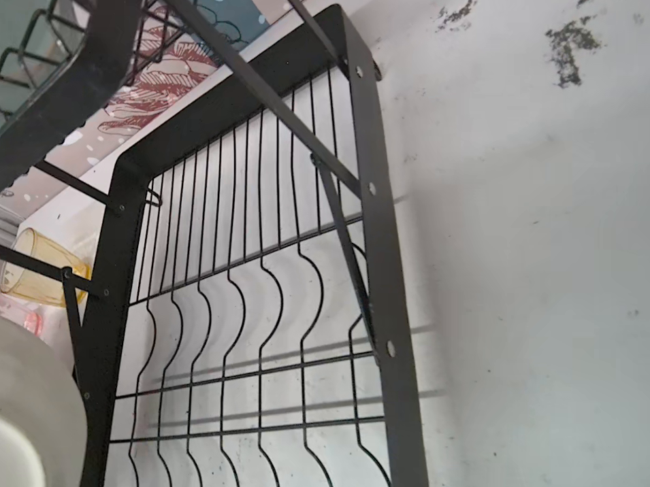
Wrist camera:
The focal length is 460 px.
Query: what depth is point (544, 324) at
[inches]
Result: 11in
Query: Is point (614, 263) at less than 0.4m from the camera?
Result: yes
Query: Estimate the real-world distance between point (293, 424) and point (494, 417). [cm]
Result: 11cm
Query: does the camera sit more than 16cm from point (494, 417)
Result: yes
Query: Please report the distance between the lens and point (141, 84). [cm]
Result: 61cm
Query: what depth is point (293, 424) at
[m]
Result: 0.29m
